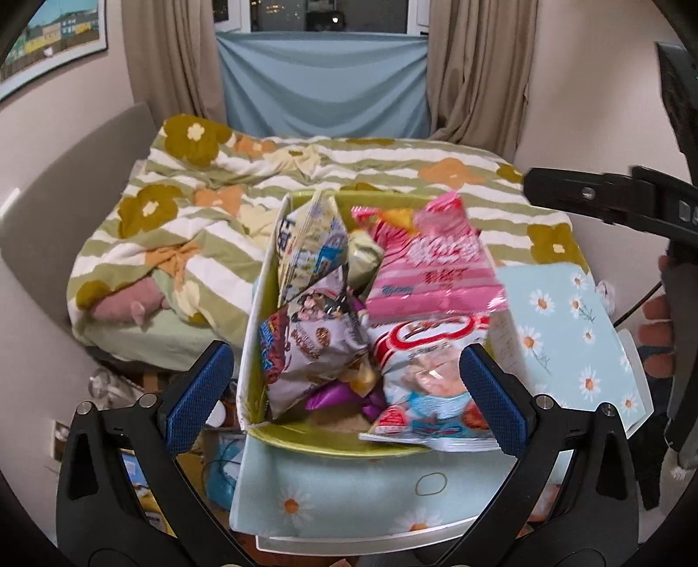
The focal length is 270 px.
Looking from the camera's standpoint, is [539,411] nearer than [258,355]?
Yes

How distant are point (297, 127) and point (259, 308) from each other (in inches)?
55.39

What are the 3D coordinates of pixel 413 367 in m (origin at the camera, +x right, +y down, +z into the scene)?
(0.048, 0.070, 0.182)

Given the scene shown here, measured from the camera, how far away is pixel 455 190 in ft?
3.120

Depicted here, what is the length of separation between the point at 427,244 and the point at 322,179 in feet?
2.809

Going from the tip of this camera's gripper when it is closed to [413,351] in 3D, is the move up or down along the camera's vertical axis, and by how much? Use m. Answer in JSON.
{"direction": "down", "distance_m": 0.025}

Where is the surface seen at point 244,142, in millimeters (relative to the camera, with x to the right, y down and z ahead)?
(-449, -555, 1020)

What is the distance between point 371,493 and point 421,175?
3.420 ft

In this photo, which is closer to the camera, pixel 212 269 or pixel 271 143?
pixel 212 269

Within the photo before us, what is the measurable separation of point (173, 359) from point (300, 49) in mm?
1485

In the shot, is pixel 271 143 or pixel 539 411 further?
pixel 271 143

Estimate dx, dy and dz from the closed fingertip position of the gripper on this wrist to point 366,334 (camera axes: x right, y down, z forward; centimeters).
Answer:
(1.5, 1.7, 8.1)

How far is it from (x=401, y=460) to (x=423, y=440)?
132mm

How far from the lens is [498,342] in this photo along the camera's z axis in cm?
25.3

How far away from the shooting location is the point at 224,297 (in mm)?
588

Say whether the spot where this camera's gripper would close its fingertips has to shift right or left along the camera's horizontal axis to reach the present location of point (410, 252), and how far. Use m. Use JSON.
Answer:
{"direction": "right", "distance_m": 0.049}

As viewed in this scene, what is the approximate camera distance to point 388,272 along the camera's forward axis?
213 mm

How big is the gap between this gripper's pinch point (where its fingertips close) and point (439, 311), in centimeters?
10.5

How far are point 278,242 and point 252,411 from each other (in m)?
0.176

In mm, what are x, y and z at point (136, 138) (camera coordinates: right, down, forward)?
(-1035, -646, 888)

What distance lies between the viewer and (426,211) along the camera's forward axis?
23.6cm

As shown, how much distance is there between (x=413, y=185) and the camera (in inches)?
37.93

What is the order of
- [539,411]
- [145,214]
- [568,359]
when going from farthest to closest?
[145,214]
[568,359]
[539,411]

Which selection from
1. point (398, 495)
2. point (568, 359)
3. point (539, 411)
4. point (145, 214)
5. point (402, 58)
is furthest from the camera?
point (402, 58)

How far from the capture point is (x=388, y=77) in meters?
1.189

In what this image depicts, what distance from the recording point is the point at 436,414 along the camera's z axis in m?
0.155

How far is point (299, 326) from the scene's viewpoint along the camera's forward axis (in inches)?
7.77
